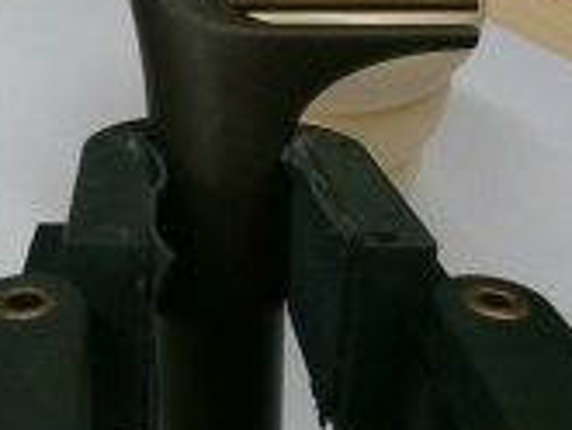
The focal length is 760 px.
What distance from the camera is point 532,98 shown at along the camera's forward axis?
13.71 inches

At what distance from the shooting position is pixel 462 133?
0.328 meters

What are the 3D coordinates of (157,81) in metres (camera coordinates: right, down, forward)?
(-0.016, -0.016, 0.089)

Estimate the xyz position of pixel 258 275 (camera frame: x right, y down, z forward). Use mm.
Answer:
(-4, 7, 95)

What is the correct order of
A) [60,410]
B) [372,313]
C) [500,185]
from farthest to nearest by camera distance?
[500,185] → [372,313] → [60,410]

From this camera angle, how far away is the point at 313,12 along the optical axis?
8.9 centimetres

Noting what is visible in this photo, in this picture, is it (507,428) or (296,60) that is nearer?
(507,428)

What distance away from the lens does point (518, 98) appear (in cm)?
34.7

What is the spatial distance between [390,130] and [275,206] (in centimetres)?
14.8

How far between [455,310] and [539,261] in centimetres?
23.3

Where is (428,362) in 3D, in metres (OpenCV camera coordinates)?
(0.013, 0.013, 0.074)

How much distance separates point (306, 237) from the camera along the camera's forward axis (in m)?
0.088

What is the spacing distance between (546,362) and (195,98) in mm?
45

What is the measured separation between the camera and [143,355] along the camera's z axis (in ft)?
0.247

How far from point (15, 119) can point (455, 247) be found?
0.580ft

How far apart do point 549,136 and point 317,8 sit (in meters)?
0.268

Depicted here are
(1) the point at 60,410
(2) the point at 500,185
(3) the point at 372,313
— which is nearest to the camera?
(1) the point at 60,410

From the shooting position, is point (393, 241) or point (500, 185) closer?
point (393, 241)

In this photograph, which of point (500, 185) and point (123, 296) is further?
point (500, 185)

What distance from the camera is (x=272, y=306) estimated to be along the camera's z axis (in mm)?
97

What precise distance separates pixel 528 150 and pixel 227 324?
0.259m

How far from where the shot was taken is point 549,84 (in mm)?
357

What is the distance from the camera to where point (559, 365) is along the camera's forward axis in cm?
6.7
